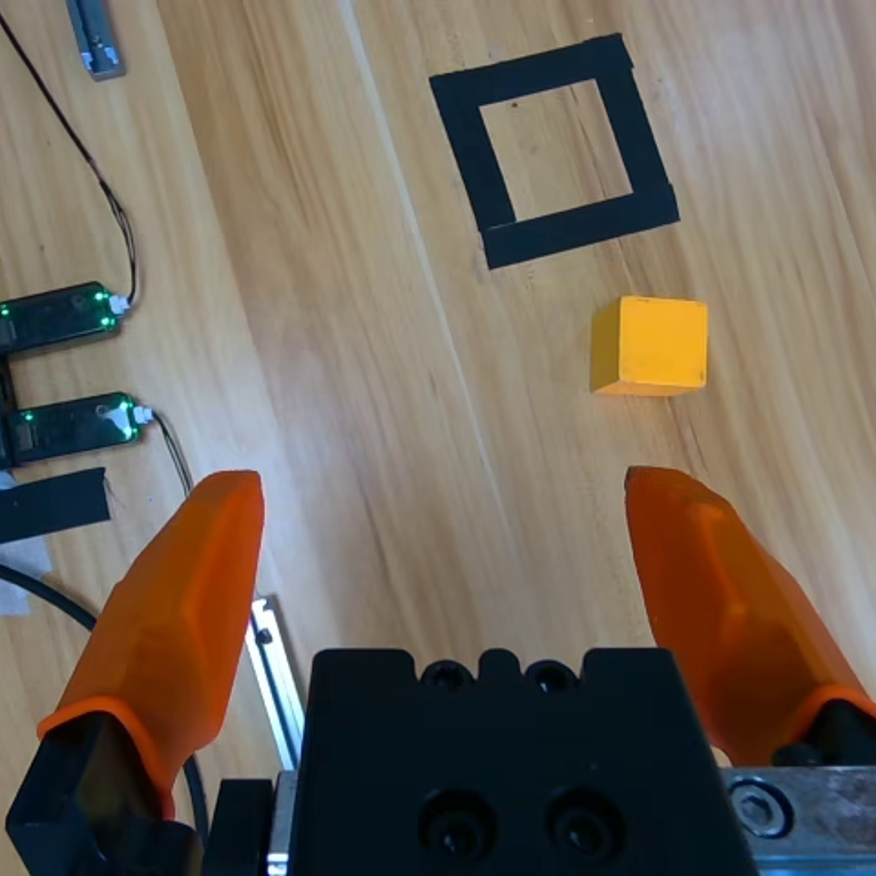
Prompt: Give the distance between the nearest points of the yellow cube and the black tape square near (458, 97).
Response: 4 centimetres

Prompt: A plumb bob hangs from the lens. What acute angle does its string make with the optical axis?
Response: 8 degrees

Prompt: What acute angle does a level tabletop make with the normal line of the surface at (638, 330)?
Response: 89 degrees

